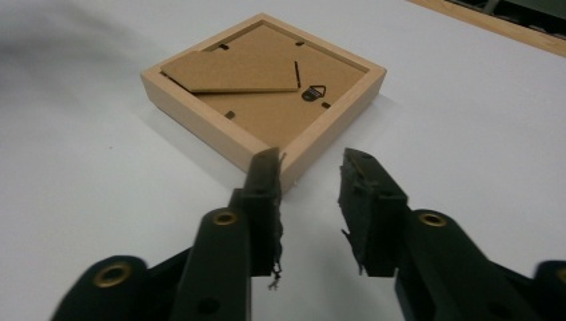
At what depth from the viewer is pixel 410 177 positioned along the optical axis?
18.6 cm

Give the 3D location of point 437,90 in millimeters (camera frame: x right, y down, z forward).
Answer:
(131, -59, 245)

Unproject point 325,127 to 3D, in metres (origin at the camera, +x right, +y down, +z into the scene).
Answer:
(0.024, -0.018, 0.166)

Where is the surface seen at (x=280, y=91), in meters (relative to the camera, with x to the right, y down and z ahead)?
(-0.001, -0.044, 0.188)

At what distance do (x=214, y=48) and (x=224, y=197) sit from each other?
0.375ft

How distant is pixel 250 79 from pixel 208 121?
4.3 cm

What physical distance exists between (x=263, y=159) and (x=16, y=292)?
13.5 centimetres

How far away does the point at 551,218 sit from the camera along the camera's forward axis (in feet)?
0.57

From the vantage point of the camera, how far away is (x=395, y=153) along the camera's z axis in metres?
0.20

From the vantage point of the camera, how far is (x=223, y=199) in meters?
0.17

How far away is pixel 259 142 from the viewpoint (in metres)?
0.16

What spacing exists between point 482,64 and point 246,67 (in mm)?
230

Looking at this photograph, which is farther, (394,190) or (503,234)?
(503,234)

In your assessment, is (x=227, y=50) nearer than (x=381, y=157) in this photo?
No

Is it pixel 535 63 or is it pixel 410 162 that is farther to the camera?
pixel 535 63

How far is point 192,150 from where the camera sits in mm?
189

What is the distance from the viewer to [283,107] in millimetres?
180

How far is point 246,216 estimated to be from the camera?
0.07 meters

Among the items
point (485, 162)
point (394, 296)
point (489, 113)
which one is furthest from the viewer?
point (489, 113)

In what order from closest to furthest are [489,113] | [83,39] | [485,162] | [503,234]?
[503,234] → [485,162] → [489,113] → [83,39]

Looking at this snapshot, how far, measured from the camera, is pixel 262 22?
9.45 inches

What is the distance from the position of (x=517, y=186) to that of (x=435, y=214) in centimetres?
16.1

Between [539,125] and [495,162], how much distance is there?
0.07 m
